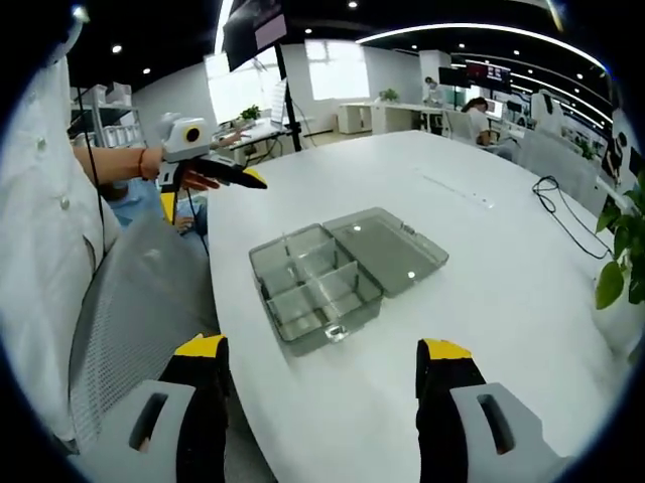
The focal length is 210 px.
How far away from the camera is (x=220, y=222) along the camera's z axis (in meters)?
0.47

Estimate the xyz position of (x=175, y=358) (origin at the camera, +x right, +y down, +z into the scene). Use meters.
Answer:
(-0.095, 0.073, 0.099)

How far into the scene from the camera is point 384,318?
0.782ft

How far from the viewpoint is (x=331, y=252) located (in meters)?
0.29

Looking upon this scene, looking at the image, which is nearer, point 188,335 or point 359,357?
point 359,357

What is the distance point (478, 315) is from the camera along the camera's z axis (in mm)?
209

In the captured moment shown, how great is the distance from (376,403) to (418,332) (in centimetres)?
9.5

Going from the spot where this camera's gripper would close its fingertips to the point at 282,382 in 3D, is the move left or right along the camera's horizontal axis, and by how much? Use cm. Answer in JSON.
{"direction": "left", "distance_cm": 4.7}

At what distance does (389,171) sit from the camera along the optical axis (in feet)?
1.90

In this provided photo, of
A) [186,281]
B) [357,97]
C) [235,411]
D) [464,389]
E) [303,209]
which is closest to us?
[464,389]

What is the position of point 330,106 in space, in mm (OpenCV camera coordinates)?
(168, -3451, 4432)

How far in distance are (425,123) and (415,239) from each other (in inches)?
163.54

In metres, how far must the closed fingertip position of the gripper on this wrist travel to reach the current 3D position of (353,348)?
0.11

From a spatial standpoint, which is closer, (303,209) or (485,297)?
(485,297)

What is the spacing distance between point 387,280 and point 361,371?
112 mm

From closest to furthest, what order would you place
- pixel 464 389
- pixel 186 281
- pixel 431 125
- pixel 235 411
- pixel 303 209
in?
pixel 464 389, pixel 235 411, pixel 186 281, pixel 303 209, pixel 431 125

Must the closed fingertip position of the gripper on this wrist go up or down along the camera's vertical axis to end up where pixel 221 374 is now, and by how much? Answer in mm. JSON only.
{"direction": "down", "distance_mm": 18}

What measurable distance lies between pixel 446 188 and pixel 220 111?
192.96 inches

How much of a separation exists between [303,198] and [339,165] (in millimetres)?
235

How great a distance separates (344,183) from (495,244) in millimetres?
390

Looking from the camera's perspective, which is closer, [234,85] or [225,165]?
[225,165]

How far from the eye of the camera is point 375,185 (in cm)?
51.2

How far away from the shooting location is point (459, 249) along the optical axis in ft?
1.00

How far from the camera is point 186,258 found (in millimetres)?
322

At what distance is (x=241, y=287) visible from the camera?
0.31 meters

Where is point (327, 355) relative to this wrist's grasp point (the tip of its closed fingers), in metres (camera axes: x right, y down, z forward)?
(0.000, 0.058, 0.086)

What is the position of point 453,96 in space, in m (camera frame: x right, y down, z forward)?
(2.158, -2.503, 2.385)
